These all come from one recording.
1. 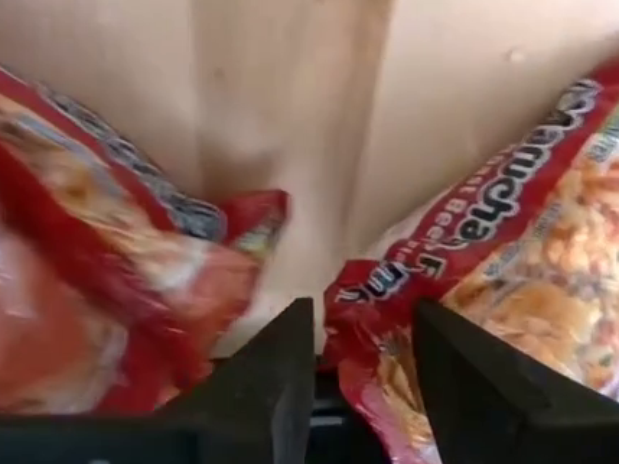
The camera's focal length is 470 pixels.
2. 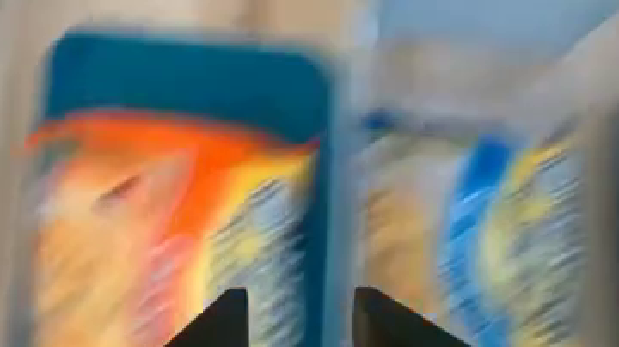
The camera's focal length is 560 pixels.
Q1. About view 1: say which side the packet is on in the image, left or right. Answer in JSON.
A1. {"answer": "right"}

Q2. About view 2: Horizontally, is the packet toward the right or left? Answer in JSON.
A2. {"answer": "left"}

